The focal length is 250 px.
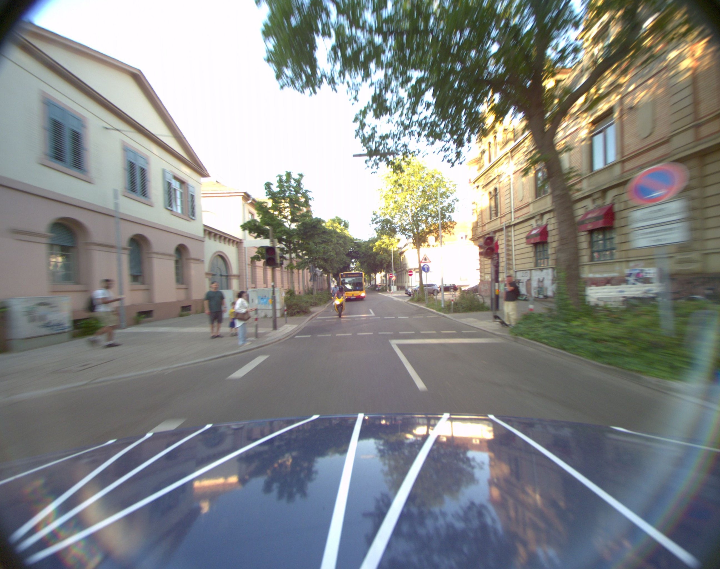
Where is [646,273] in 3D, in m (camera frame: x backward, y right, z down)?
(-8.91, 10.05, -0.50)

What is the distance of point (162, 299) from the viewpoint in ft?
39.8

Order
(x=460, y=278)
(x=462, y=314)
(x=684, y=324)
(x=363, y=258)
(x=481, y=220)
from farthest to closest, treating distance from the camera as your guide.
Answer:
1. (x=363, y=258)
2. (x=460, y=278)
3. (x=481, y=220)
4. (x=462, y=314)
5. (x=684, y=324)

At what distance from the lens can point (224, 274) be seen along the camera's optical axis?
19192mm

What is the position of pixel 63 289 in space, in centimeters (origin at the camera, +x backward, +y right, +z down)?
(-824, -972, 8)

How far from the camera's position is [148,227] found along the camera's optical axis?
11.4 meters

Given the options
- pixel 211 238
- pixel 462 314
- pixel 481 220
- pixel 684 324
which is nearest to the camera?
pixel 684 324

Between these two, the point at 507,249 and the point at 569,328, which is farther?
the point at 507,249

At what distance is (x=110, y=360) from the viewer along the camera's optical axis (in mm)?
6168

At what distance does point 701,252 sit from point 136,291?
67.1 feet

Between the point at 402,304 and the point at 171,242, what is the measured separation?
15577mm

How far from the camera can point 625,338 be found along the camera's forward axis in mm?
4409

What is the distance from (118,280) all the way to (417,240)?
19591mm

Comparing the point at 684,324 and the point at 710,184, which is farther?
the point at 710,184

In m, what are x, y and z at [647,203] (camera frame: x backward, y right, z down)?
(-4.03, 4.56, -1.34)

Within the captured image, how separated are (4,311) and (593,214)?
2021 centimetres

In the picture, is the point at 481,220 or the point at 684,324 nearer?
the point at 684,324

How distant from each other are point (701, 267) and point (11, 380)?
58.2ft

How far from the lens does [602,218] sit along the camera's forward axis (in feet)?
33.7

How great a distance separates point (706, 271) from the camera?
7672mm

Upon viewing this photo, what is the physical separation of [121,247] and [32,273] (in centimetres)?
310

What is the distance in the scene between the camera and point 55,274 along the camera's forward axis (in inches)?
327

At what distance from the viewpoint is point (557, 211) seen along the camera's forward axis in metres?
5.70
